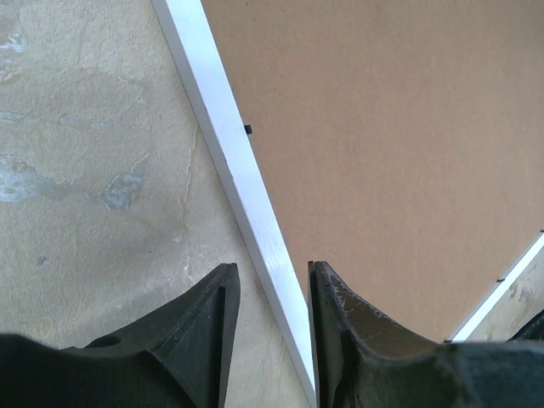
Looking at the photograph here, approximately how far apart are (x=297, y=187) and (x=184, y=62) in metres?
0.086

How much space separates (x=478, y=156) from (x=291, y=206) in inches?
7.78

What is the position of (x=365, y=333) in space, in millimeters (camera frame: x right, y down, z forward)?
(20, 28, 78)

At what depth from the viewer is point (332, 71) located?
0.207 meters

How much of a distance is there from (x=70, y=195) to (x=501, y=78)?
0.345 m

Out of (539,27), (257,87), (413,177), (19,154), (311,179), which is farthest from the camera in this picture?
(539,27)

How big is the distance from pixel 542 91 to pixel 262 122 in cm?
34.1

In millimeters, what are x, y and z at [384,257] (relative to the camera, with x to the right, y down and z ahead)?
(80, 37, 253)

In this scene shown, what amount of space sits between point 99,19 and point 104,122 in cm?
4.0

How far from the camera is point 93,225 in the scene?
157mm

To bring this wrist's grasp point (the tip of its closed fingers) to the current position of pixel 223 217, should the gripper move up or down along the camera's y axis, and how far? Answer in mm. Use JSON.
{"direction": "up", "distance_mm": 20}

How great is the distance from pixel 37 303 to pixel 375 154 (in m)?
0.195

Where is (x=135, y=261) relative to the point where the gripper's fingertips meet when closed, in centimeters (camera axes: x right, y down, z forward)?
(-6.2, -0.1, 2.0)

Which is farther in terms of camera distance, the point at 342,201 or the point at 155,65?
the point at 342,201

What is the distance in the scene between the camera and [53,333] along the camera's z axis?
153 mm

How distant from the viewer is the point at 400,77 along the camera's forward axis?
239 mm

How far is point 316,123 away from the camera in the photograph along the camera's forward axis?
8.13 inches

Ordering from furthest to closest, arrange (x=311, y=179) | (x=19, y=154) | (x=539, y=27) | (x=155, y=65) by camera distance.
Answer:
1. (x=539, y=27)
2. (x=311, y=179)
3. (x=155, y=65)
4. (x=19, y=154)

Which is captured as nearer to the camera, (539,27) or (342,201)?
(342,201)

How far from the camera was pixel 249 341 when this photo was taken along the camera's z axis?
0.207 meters

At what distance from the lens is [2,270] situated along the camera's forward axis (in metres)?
0.142

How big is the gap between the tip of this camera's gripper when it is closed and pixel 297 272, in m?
0.067

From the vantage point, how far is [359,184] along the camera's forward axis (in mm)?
230

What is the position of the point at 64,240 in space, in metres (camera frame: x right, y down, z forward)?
(-0.084, 0.015, 0.152)

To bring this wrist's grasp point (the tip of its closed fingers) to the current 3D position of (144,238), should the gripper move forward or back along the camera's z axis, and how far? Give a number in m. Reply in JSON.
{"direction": "forward", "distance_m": 0.021}

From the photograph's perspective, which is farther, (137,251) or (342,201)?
(342,201)

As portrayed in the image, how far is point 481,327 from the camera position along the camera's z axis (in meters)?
0.364
